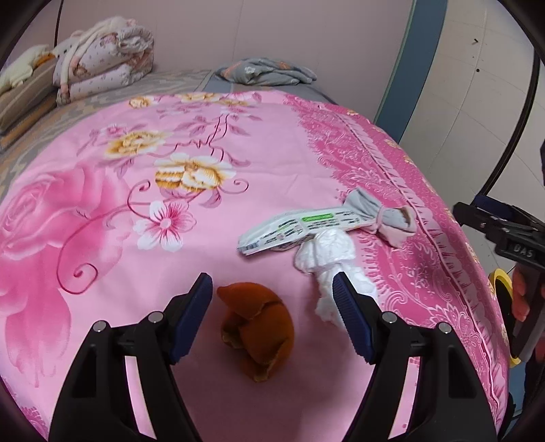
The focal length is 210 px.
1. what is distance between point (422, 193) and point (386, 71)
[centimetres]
153.1 centimetres
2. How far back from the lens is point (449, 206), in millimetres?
832 millimetres
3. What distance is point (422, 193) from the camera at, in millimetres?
316 millimetres
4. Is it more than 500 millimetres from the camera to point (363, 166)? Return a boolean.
false
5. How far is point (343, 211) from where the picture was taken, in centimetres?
19.4 centimetres
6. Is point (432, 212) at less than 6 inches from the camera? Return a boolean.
false
